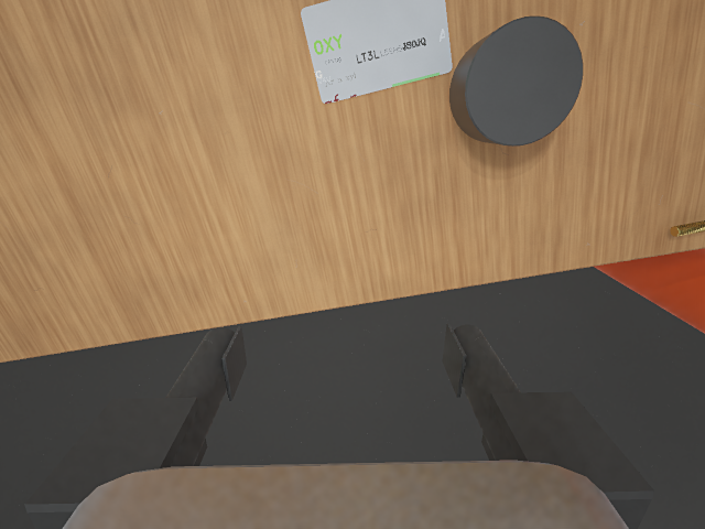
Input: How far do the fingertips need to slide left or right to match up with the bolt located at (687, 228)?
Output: 249 millimeters to the right
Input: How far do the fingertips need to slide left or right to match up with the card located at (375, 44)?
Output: 20 millimeters to the right
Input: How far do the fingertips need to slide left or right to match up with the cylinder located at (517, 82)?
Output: 96 millimeters to the right
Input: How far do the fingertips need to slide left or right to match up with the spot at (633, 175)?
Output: 206 millimeters to the right
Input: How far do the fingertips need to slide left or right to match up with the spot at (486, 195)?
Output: 103 millimeters to the right
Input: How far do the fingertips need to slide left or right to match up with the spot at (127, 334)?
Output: 187 millimeters to the left
